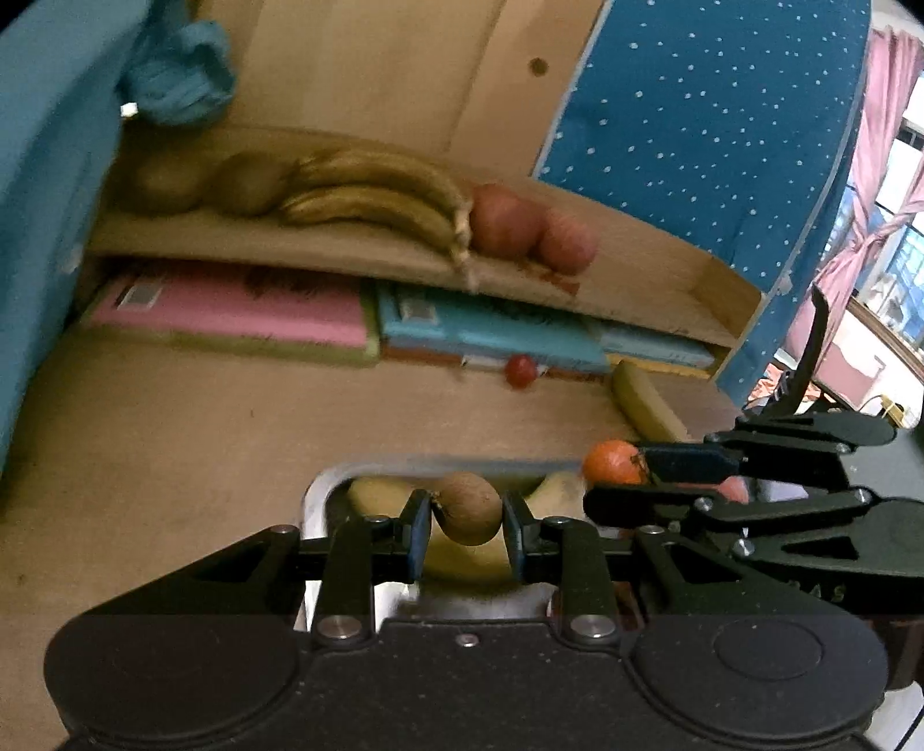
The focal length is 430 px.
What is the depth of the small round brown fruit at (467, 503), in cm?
16.1
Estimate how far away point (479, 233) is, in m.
0.34
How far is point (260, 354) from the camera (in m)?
0.27
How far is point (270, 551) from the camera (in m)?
0.09
